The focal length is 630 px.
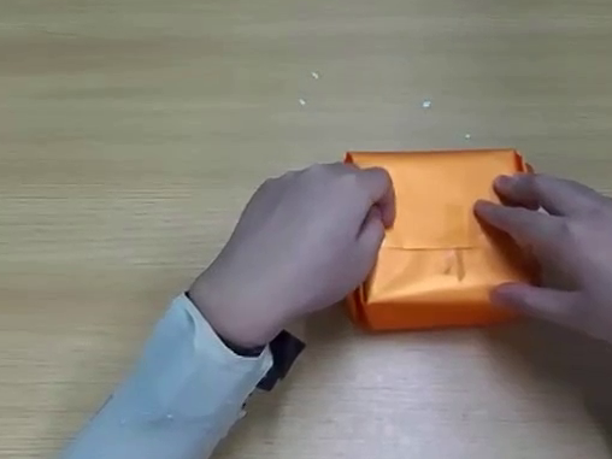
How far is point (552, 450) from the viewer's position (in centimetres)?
45.3

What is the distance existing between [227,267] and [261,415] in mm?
164

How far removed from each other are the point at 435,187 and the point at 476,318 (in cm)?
10.0

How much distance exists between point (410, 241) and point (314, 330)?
109mm

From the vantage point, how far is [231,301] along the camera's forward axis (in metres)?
0.347

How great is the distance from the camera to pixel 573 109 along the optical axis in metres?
0.565

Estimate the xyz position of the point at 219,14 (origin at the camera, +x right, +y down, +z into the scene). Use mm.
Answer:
(-86, -215, 631)

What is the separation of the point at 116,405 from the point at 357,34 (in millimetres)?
414

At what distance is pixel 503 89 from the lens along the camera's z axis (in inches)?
22.73

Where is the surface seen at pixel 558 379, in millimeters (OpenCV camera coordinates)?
(188, 111, 472)

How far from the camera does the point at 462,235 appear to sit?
44.9 cm

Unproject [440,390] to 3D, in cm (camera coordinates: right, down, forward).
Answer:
(10.0, 11.9, 47.5)

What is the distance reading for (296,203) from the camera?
37.5cm

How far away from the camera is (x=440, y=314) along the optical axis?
1.440 ft

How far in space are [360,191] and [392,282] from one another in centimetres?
8.8

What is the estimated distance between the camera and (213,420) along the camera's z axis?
0.355 metres

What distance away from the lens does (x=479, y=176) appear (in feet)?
1.545
